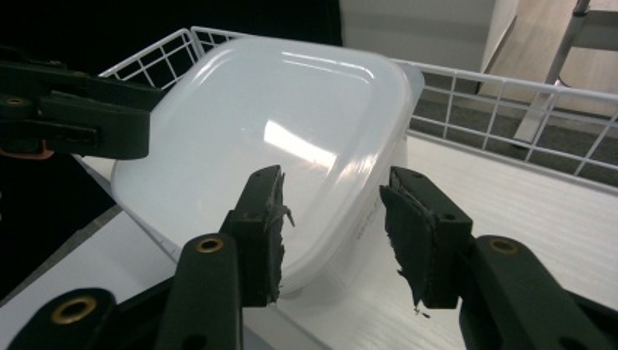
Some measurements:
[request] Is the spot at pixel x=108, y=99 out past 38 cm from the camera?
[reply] No.
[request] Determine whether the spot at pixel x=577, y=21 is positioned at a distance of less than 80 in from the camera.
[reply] Yes.
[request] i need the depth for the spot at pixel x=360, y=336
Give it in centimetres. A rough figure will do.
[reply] 14
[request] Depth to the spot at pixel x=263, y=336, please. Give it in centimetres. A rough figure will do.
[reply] 33
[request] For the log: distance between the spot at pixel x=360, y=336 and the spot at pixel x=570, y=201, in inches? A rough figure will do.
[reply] 5
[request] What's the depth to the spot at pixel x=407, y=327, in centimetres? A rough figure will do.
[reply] 14
